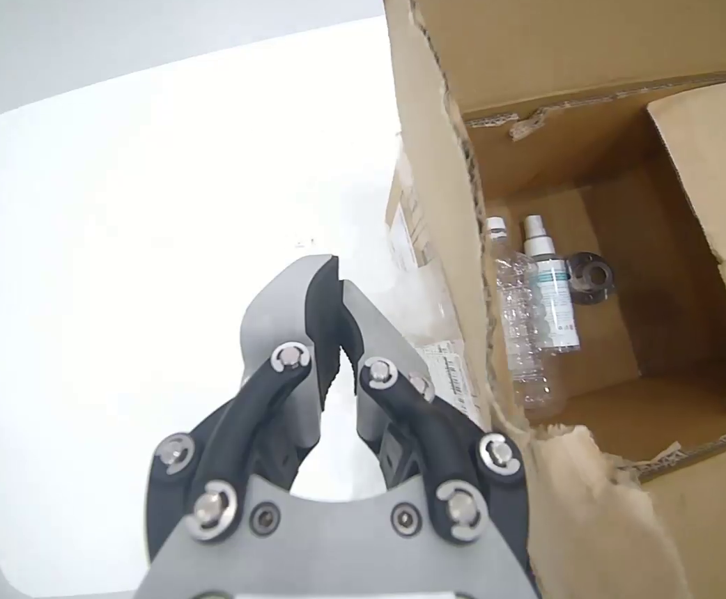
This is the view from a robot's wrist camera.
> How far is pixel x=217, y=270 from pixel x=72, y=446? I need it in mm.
~244 millimeters
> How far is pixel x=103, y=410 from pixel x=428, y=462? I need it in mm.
~400 millimeters
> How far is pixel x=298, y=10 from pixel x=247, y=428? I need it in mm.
~528 millimeters
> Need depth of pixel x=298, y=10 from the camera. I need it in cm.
It's 40.2 centimeters away.
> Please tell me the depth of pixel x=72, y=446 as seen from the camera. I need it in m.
Approximately 0.325 meters.
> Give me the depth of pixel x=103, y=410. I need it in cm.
I'd estimate 33.1 centimeters.
